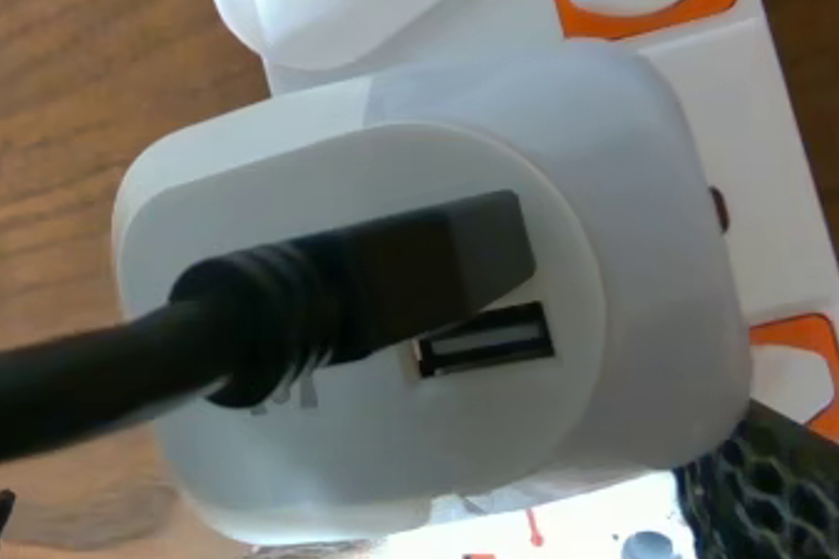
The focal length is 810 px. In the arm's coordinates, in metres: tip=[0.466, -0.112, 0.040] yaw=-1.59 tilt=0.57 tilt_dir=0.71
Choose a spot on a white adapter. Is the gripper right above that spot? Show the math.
White adapter: at (552, 125)
Going straight down, the gripper lands at: (303, 483)
Offset right in the image ~ 0.029 m
Offset up in the image ~ 0.041 m
Image right, in the arm's axes = (cos(yaw), sin(yaw)) = (cos(-1.59), sin(-1.59)) = (-0.019, -1.000)
Image up, in the arm's axes = (-sin(yaw), cos(yaw)) = (1.000, -0.019)
Move = offset right * image right + offset up * image up = 0.029 * (-0.019, -1.000) + 0.041 * (1.000, -0.019) = (0.040, -0.030) m
Goal = tip + move = (0.466, -0.112) + (0.040, -0.030) = (0.506, -0.142) m
Length of the move = sqrt(0.040**2 + (-0.030)**2) = 0.050 m
Lined up (within 0.02 m)? 0.050 >= 0.02, so no
